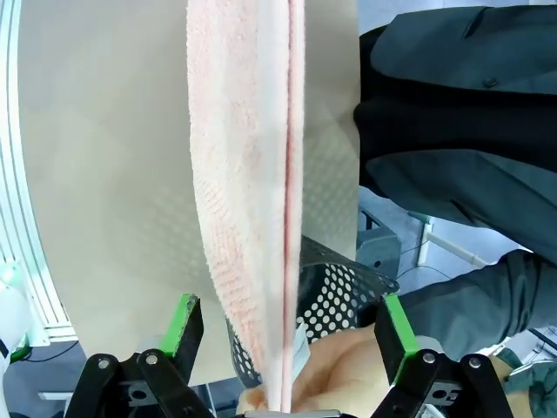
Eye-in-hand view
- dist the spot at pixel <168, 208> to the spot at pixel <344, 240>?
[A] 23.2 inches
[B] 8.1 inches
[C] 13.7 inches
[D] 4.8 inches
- [C] 13.7 inches
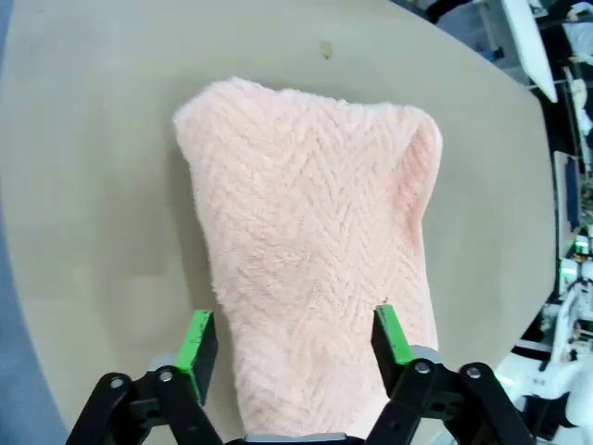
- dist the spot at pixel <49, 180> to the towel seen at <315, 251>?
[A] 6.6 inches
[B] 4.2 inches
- [A] 6.6 inches
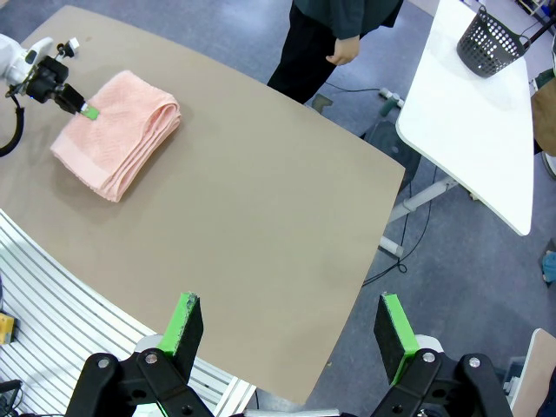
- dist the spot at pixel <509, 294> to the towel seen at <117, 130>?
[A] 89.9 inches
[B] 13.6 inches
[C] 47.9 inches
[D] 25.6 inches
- [A] 89.9 inches
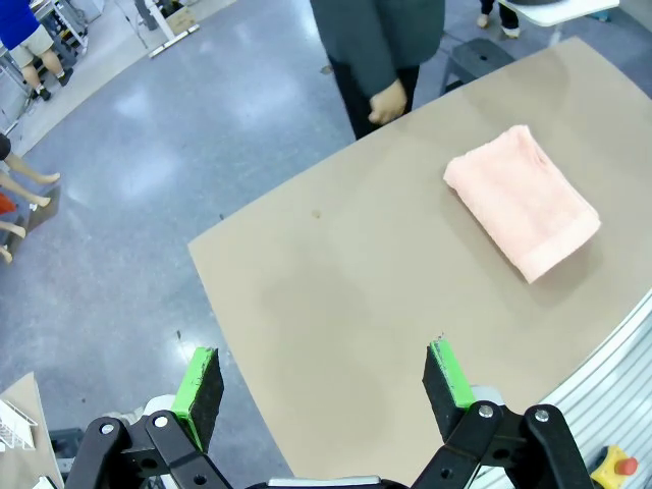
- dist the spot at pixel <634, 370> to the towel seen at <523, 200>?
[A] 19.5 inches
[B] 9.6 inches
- [A] 19.5 inches
